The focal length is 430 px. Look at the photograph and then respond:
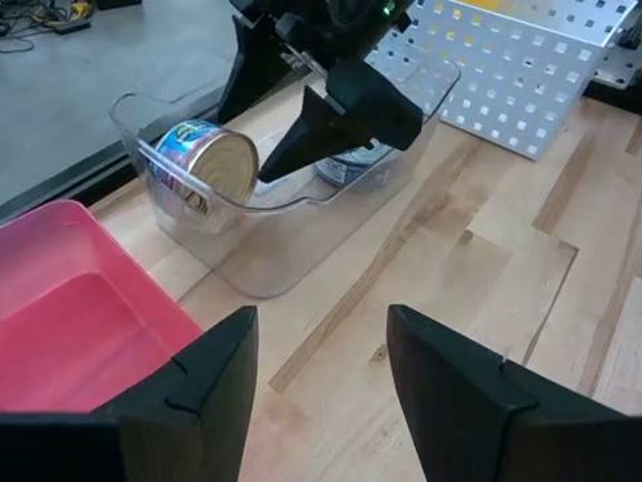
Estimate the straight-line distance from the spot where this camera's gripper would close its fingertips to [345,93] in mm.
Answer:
171

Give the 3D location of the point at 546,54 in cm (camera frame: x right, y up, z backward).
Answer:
(20.3, 16.9, -40.8)

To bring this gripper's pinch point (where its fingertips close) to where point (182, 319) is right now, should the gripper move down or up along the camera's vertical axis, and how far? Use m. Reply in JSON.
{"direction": "down", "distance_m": 0.026}

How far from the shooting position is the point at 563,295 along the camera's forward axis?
0.358 m

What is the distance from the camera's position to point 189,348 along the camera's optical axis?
77 millimetres

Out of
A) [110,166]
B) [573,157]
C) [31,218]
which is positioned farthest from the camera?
[573,157]

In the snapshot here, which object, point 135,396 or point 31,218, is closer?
point 135,396

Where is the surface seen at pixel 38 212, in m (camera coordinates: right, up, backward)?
(-0.190, 0.019, -0.274)

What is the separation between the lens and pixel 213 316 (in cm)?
31.3

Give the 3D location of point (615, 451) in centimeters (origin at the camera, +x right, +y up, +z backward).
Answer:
(2.9, -2.1, -4.5)

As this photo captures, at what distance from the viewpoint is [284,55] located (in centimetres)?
34.7

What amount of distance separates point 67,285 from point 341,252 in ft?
0.714

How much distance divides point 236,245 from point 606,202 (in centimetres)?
35.9

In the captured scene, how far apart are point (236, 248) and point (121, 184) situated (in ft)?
0.440

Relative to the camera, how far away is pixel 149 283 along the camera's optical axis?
0.262 meters

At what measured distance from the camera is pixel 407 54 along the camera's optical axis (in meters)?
0.487

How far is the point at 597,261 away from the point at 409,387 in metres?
0.365

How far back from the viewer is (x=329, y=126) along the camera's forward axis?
10.96 inches

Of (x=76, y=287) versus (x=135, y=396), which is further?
(x=76, y=287)

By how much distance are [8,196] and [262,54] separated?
1.632 metres

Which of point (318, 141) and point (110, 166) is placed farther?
point (110, 166)

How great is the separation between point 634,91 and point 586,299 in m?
0.350

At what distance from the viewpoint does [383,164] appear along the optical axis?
40.8 cm

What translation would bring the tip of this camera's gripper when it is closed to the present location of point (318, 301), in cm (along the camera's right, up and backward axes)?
(-0.3, -2.6, -22.1)

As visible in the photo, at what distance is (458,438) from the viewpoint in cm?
7.4

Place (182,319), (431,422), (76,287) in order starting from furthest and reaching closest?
(76,287) → (182,319) → (431,422)

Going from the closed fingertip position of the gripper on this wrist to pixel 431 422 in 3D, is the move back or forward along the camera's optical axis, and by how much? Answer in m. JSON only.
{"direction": "back", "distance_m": 0.026}
